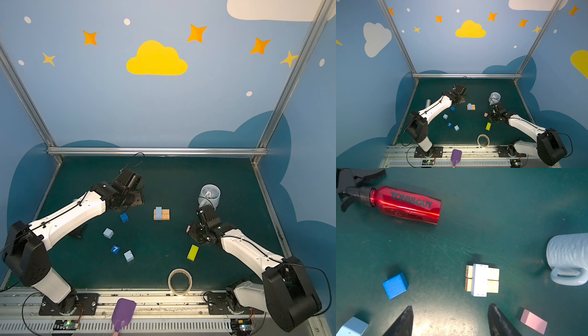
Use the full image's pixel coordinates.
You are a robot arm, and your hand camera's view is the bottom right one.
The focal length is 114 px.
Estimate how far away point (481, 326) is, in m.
0.255
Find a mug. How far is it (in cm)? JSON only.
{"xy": [579, 253], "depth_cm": 24.4}
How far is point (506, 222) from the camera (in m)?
0.291
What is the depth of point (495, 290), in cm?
25.4
